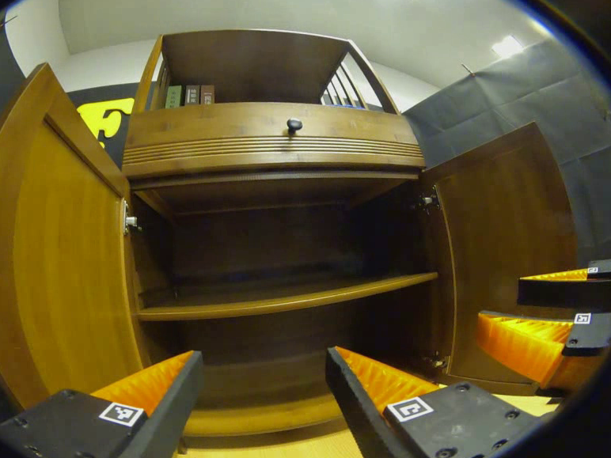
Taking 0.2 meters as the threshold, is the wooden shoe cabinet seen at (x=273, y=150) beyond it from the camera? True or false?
True
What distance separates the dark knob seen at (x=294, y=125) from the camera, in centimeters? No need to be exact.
Somewhere near 39 centimeters.
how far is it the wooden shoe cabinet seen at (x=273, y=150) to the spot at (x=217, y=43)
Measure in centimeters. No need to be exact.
Approximately 53 centimeters.
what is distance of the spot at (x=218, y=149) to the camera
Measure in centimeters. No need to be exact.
Roughly 36 centimeters.
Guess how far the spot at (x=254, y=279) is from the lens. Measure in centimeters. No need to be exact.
Depth: 66 centimeters.
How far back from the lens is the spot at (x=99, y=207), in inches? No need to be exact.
Looks like 8 inches.
